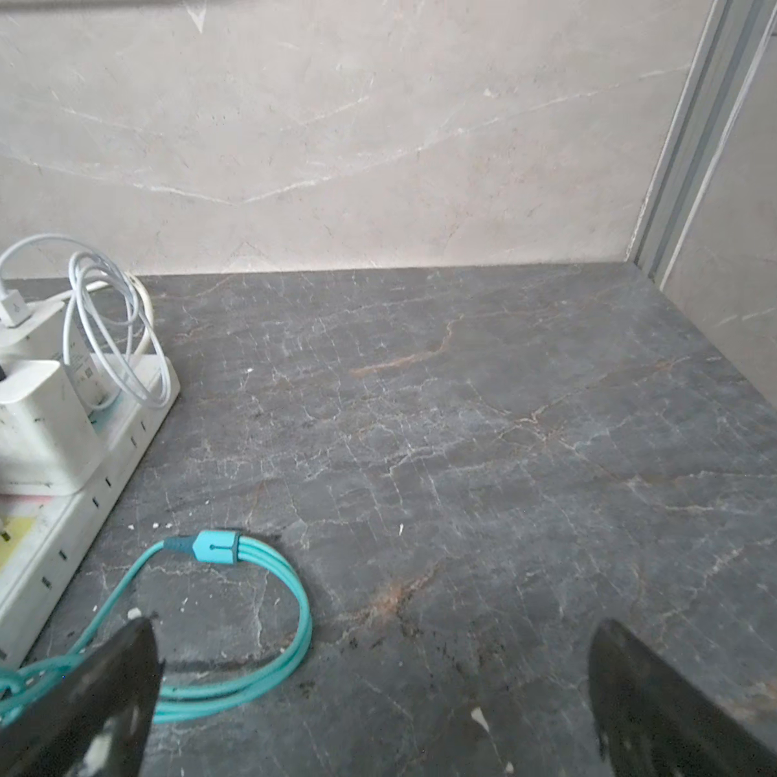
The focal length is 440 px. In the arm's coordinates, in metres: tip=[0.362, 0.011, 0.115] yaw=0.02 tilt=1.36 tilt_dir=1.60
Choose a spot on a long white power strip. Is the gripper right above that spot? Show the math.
Long white power strip: pixel (3, 600)
Where the gripper would land: (386, 775)
Error right in the picture ≈ -0.160 m
Error up in the picture ≈ 0.046 m
Picture right, in the arm's axes = (cos(yaw), sin(yaw)) = (cos(0.02), sin(0.02)) = (1.000, 0.020)
Picture up, in the arm's axes = (-sin(yaw), cos(yaw)) = (-0.020, 1.000)
Move = error right × picture right + error up × picture up = -0.160 × (1.000, 0.020) + 0.046 × (-0.020, 1.000) = (-0.161, 0.043) m
New position = tip + move = (0.362, 0.011) + (-0.161, 0.043) = (0.201, 0.054) m
Distance to move = √((-0.161)² + 0.043²) = 0.167 m
Lined up (within 0.02 m)? 0.167 ≥ 0.02, so no
